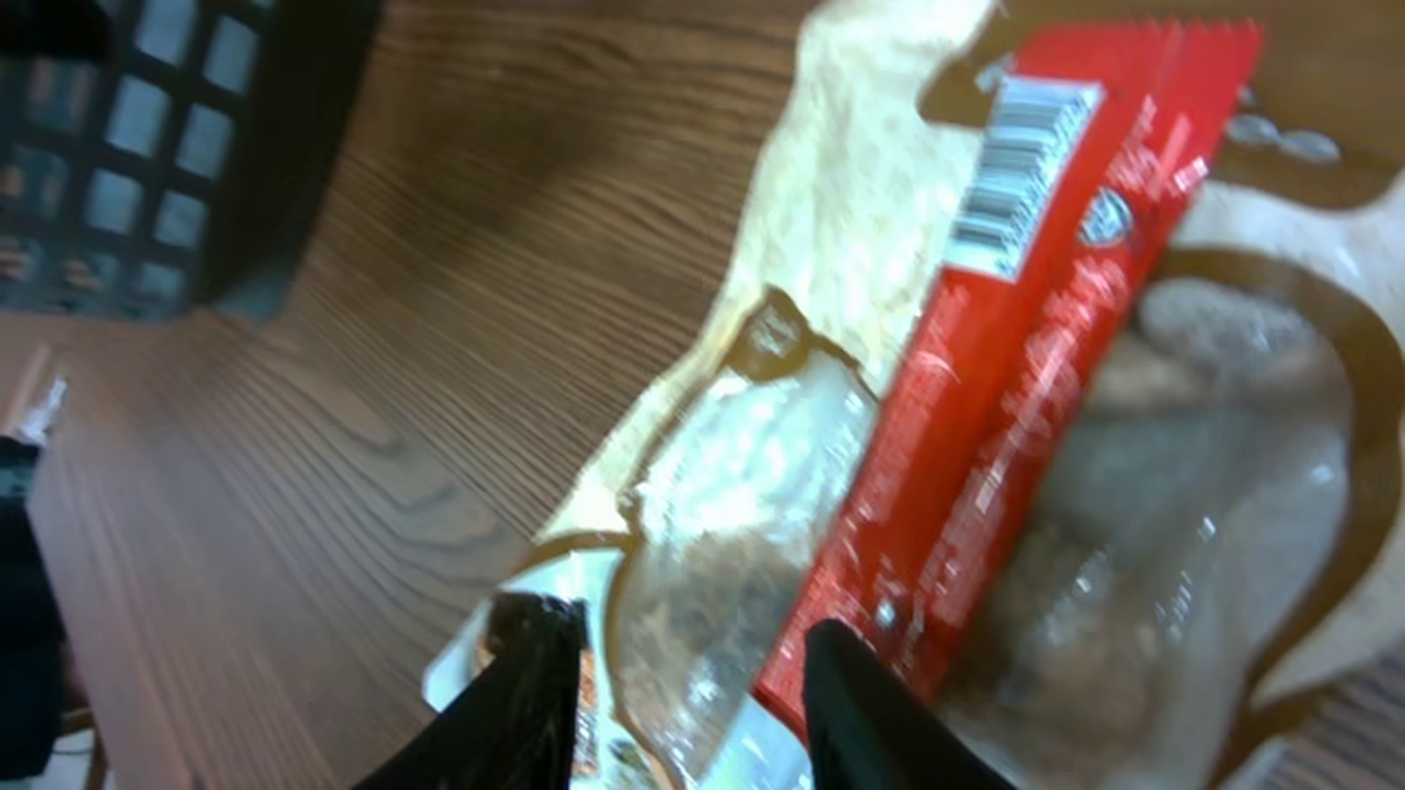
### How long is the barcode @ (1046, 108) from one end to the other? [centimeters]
Roughly 3.2 centimeters.

